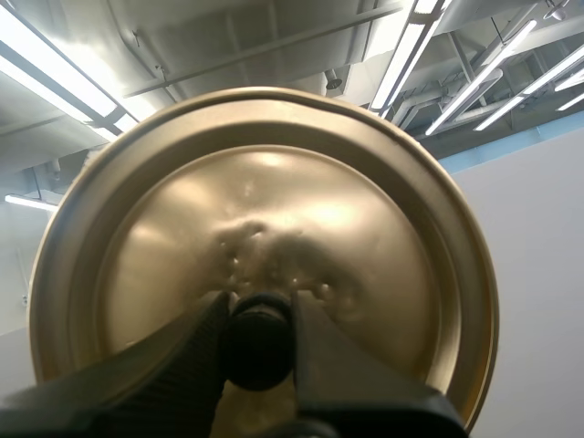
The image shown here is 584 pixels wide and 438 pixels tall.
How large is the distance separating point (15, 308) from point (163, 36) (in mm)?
2860

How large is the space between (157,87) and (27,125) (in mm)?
1213

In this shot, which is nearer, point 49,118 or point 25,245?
point 49,118

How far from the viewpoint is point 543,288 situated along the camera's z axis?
41.6 centimetres

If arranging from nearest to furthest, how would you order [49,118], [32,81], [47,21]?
[32,81] < [47,21] < [49,118]

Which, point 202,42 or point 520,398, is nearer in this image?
point 520,398

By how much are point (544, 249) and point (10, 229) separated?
430.5 cm

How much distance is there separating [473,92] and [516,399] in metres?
4.058

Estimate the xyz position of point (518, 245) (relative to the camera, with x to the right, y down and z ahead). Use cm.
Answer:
(26.9, 3.3, 43.0)

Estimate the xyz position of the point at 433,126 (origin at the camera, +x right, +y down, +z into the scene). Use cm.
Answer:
(179.5, -121.9, 469.1)

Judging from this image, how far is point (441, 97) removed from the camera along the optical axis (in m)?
4.204

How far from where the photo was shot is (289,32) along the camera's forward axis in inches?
86.65

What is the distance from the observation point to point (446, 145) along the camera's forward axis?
493.0 cm

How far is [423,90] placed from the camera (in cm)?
413.8

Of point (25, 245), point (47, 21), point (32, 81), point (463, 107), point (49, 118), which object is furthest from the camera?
point (463, 107)

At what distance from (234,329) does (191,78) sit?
8.457 ft

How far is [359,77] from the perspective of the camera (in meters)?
3.373

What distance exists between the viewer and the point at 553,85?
420.2 cm

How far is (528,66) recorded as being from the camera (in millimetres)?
4158

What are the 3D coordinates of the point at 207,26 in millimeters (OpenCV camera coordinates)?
(-524, -1105, 2032)

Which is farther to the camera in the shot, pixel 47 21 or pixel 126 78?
pixel 126 78

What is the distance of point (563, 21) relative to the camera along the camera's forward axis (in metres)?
3.016

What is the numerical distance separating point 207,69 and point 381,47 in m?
1.234
